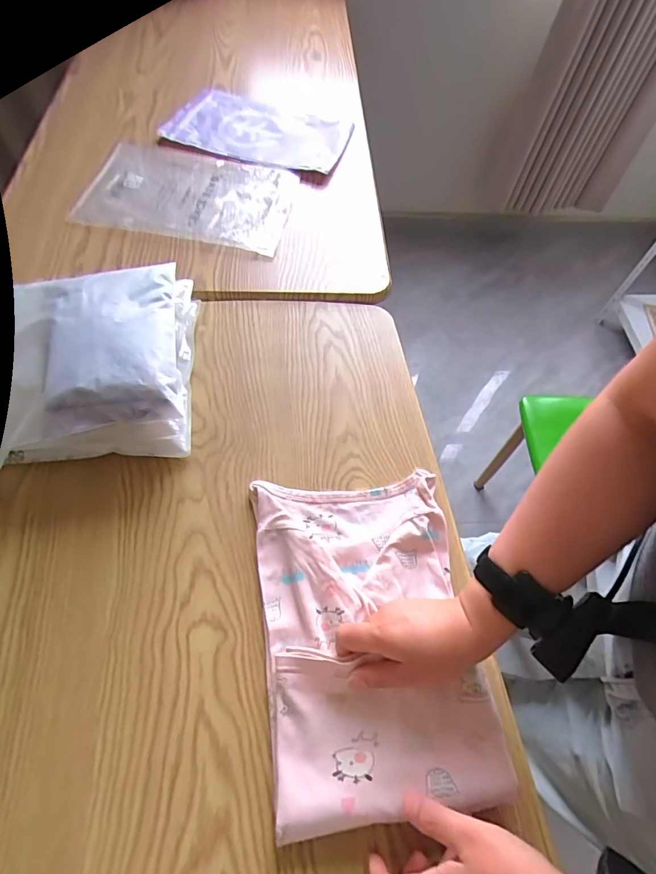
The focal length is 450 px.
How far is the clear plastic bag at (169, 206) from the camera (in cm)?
71.8
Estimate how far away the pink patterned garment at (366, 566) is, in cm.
41.5
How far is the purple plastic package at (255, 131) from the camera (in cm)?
82.7
